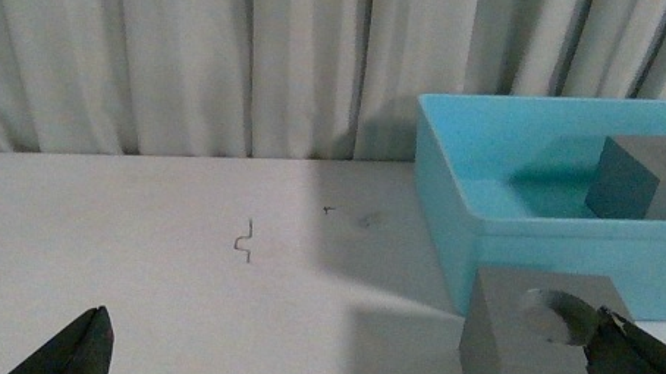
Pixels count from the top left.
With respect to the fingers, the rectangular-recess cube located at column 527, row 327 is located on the right.
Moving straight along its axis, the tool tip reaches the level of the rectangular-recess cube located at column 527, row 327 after 19 centimetres.
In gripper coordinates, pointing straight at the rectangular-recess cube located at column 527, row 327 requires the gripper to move down.
